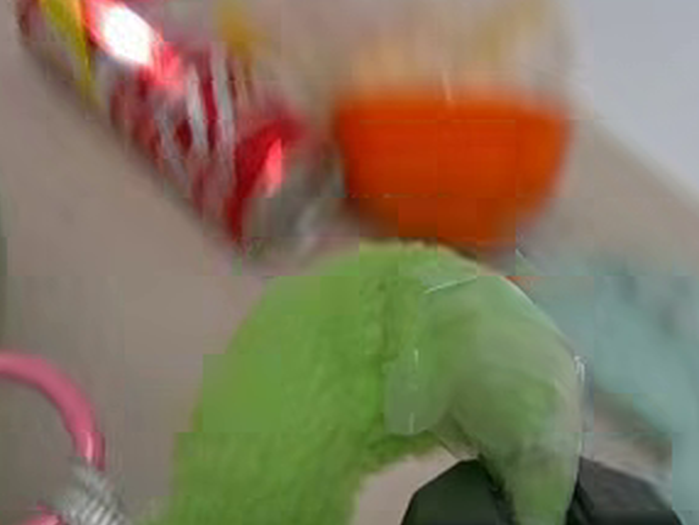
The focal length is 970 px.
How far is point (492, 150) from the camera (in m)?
0.40
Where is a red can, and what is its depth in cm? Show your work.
Position in the image: (223, 135)
Opposite edges: (126, 139), (224, 39)
Span in pixels = √((224 - 126)² + (139 - 39)²) = 140 px
Actual span ≈ 5.4 cm
Depth = focal length × actual span / span in pixels = 970 × 5.4 / 140 = 37.4 cm
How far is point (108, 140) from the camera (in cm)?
39.1
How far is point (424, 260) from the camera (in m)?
0.11
